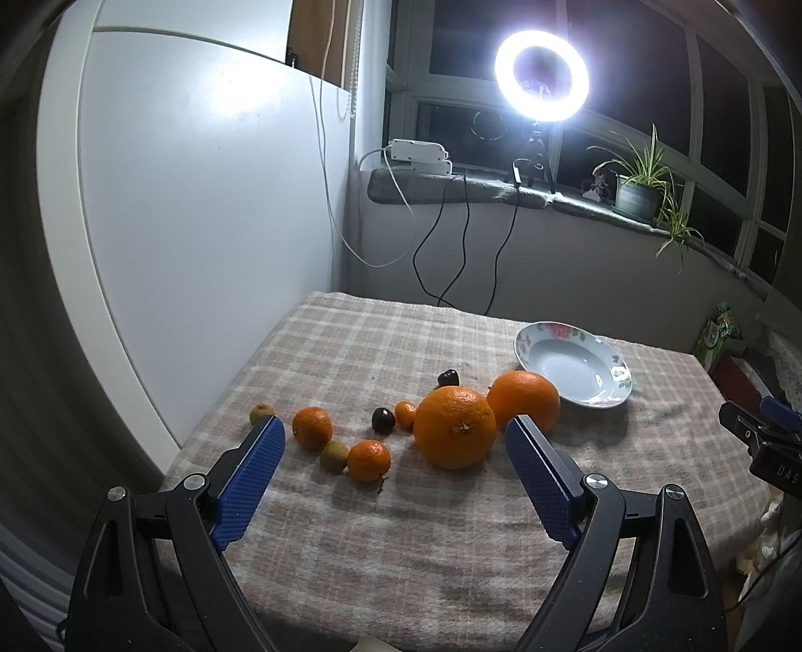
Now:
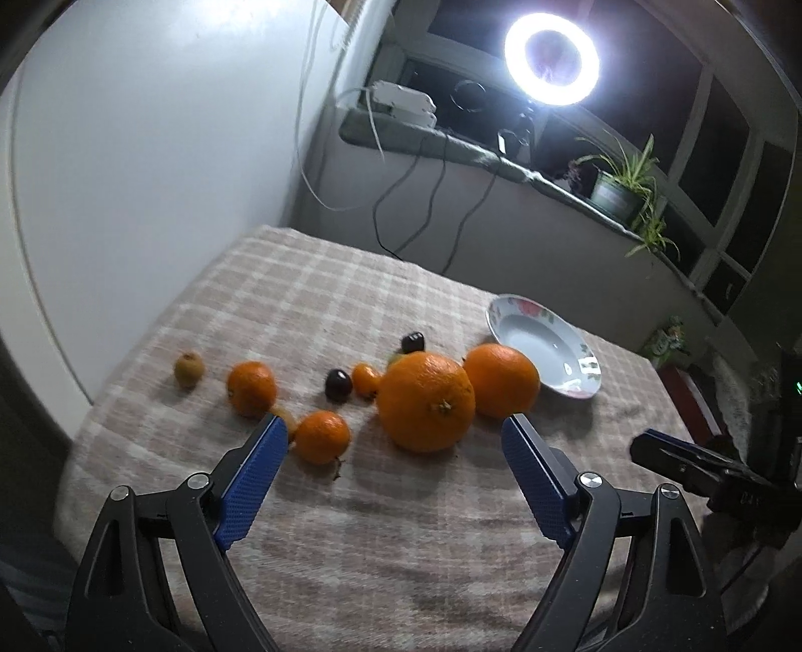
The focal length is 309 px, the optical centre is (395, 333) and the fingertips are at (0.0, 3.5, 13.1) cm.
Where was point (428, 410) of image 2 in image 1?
[451, 433]
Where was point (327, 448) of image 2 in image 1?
[371, 468]
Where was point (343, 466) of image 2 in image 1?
[386, 482]
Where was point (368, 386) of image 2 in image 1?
[407, 419]
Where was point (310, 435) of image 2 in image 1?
[357, 458]
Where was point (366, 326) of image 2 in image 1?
[409, 370]
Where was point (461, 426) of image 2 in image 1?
[482, 444]
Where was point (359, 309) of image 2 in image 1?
[402, 356]
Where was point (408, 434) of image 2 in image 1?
[438, 454]
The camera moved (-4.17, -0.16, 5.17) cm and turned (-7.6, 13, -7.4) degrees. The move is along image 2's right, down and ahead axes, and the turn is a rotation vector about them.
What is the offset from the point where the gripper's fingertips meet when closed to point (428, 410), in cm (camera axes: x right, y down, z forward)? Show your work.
Match in image 1: (451, 433)
Lens distortion: small
Corrected for the turn = (451, 433) rotated by (7.6, -13, 7.4) degrees = (370, 390)
Parallax in x = 370 − 428 = -58 px
Pixels from centre = 370 − 395 = -25 px
Depth = (focal length × move right − pixels from centre × move ahead) ÷ parallax = (309 × (-4.17) − (-25) × 5.17) ÷ (-58) = (-1288.53 − (-129.25)) ÷ (-58) = -1159.28 ÷ (-58) = 20.0 cm
Right of the camera = (x − centre x) × depth ÷ focal length = (428 − 395) × 20.0 ÷ 309 = 2.1 cm
Down from the camera = (y − centre y) × depth ÷ focal length = (410 − 333) × 20.0 ÷ 309 = 5.0 cm
Offset = (right, down, depth) − fingertips = (2.1, 5.0, 20.0) − (0.0, 3.5, 13.1) = (2.1, 1.5, 6.9) cm
If I closed now, would that point be between the fingertips? no
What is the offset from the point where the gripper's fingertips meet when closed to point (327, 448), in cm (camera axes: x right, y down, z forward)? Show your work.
Match in image 1: (371, 468)
Lens distortion: small
Corrected for the turn = (371, 468) rotated by (7.6, -13, 7.4) degrees = (286, 418)
Parallax in x = 286 − 327 = -41 px
Pixels from centre = 286 − 395 = -109 px
Depth = (focal length × move right − pixels from centre × move ahead) ÷ parallax = (309 × (-4.17) − (-109) × 5.17) ÷ (-41) = (-1288.53 − (-563.53)) ÷ (-41) = -725 ÷ (-41) = 17.7 cm
Right of the camera ≈ -4.2 cm
Down from the camera ≈ 7.0 cm
Offset = (right, down, depth) − fingertips = (-4.2, 7.0, 17.7) − (0.0, 3.5, 13.1) = (-4.2, 3.5, 4.6) cm
If I closed now, would that point be between the fingertips? no
